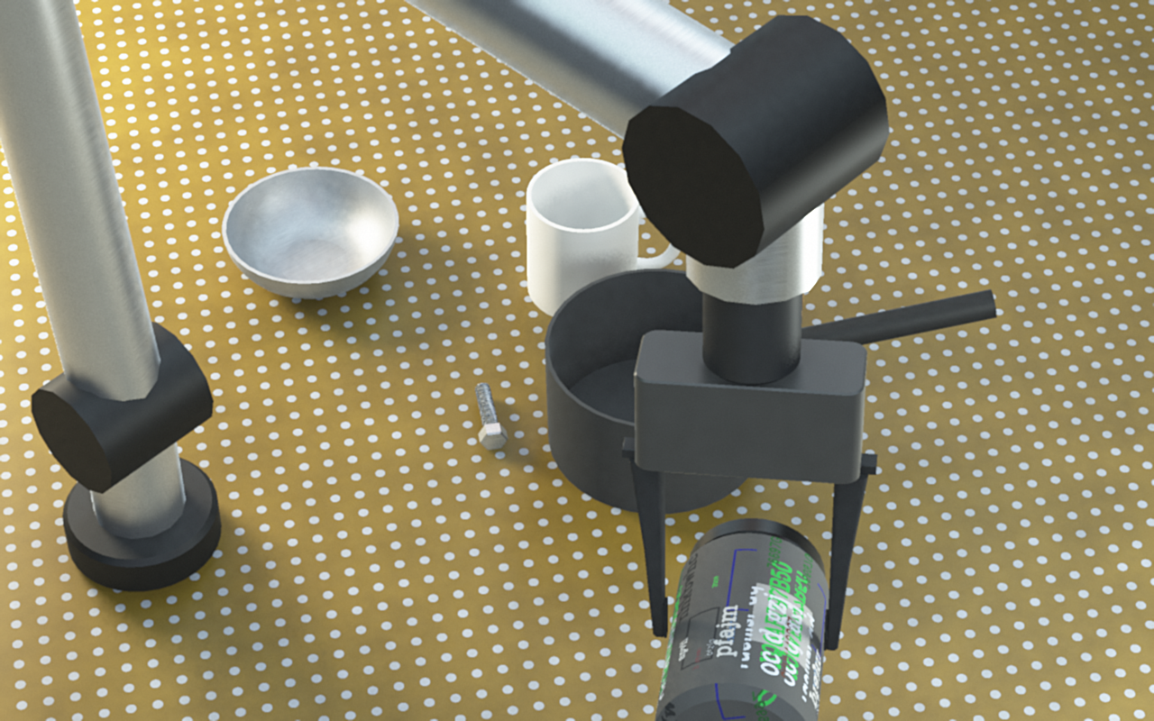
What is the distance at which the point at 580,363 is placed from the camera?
76.30 inches

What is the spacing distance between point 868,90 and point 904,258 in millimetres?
918

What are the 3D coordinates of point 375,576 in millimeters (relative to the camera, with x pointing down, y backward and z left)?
(157, -1811, 146)

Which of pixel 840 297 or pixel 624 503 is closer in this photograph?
pixel 624 503

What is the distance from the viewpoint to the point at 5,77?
1.526 m

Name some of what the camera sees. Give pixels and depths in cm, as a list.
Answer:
- bowl (310, 231): 207.1 cm
- bolt (491, 426): 189.3 cm

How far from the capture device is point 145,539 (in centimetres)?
178.9

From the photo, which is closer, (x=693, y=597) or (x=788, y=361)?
(x=788, y=361)

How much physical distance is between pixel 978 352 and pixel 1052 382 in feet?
0.208

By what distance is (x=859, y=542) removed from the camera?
1.837 m

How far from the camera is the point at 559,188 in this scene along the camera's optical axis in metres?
2.009

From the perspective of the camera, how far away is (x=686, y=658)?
1.296 meters

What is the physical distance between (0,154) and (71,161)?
60.6 cm

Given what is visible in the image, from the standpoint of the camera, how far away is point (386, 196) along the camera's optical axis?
2040mm

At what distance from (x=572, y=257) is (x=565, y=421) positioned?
0.566ft

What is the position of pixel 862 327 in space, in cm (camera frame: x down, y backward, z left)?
(-2.4, -184.8, -21.1)

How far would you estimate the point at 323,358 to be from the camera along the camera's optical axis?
197.1 centimetres

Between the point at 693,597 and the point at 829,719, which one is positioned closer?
the point at 693,597
